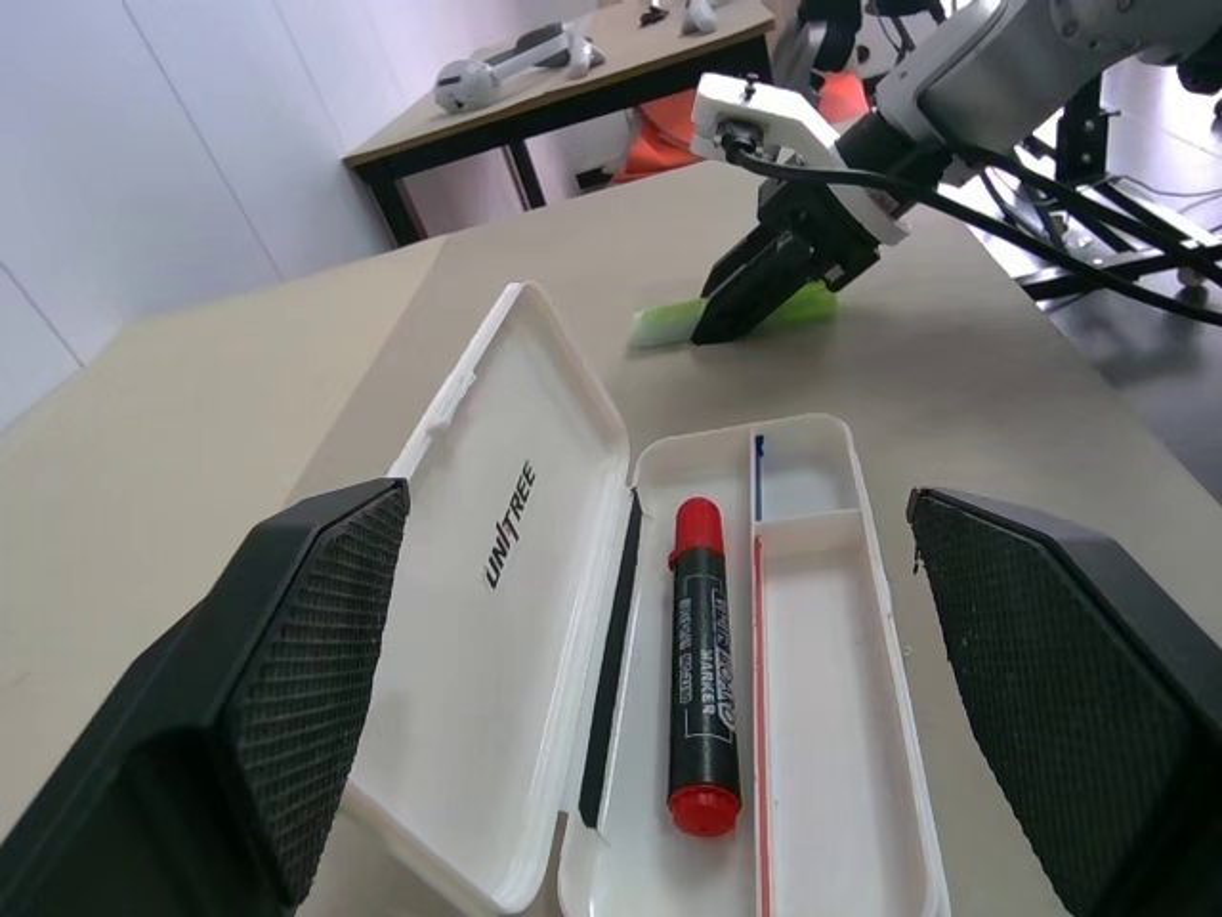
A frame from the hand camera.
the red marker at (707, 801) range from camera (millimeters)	189
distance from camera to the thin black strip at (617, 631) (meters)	0.25
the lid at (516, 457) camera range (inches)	10
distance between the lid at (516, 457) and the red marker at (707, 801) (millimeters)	119
